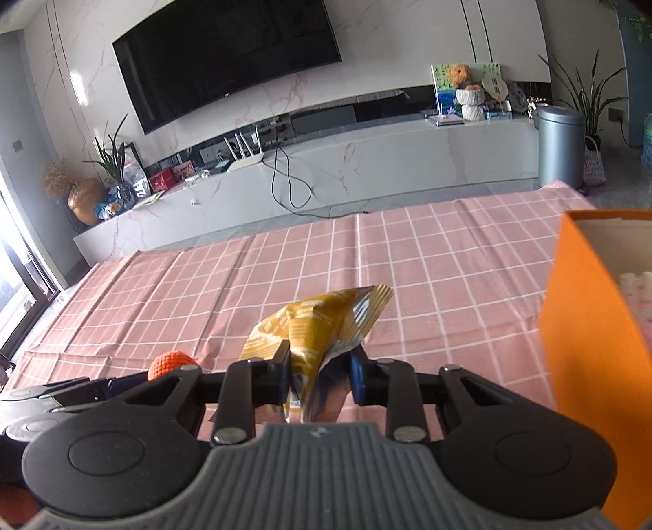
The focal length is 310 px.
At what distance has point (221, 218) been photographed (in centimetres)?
158.4

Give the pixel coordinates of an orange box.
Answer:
(587,326)

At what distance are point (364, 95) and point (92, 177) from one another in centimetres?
195.5

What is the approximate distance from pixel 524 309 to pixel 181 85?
173.4 centimetres

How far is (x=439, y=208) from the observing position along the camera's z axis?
0.43m

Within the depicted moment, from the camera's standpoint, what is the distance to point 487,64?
110.7 cm

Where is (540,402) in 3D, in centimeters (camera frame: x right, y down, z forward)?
(16.6, 9.6, 17.2)

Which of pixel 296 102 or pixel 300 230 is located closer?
pixel 300 230

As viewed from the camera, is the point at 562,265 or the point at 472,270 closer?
the point at 562,265

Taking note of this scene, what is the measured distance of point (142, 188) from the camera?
1.72m

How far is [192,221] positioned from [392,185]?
1098 mm

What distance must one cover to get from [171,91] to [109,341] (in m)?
1.51

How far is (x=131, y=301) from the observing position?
1.524 feet

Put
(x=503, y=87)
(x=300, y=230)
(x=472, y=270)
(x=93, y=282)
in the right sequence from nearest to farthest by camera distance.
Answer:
(x=472, y=270) < (x=300, y=230) < (x=93, y=282) < (x=503, y=87)

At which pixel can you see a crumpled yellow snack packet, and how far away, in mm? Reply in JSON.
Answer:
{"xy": [316, 326], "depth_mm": 136}

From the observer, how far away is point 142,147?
1607 millimetres

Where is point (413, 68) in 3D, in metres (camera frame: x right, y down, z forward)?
(0.459, -1.027, 1.216)

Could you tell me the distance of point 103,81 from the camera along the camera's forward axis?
1.29 meters

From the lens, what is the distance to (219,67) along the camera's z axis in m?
1.22
